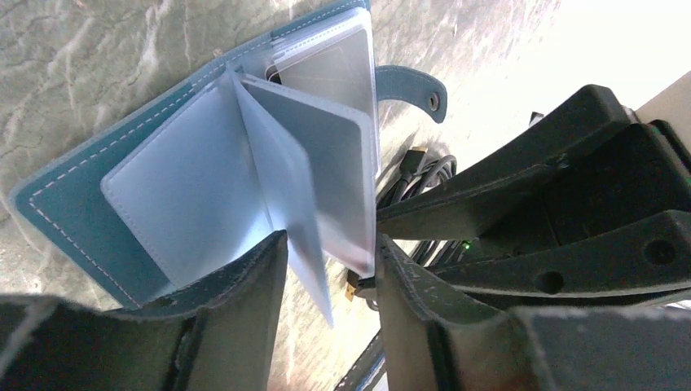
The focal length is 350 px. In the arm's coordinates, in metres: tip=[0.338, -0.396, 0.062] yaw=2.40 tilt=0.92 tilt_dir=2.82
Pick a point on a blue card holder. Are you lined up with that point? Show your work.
Blue card holder: at (59, 199)
Spot straight below the gripper: (279, 210)
Gap right in the image ≈ -0.074 m
Gap up in the image ≈ 0.037 m
Image right, in the arm's axes = (cos(yaw), sin(yaw)) = (cos(2.40), sin(2.40)) = (-0.737, 0.675)
Image up, in the arm's axes = (-sin(yaw), cos(yaw)) = (-0.675, -0.737)
Move = gap right × image right + gap up × image up = -0.074 × (-0.737, 0.675) + 0.037 × (-0.675, -0.737) = (0.030, -0.077) m
New position = tip + move = (0.338, -0.396) + (0.030, -0.077) = (0.368, -0.473) m
Distance to move = √(0.030² + (-0.077)²) = 0.083 m
Lined up (within 0.02 m)? 0.083 ≥ 0.02, so no
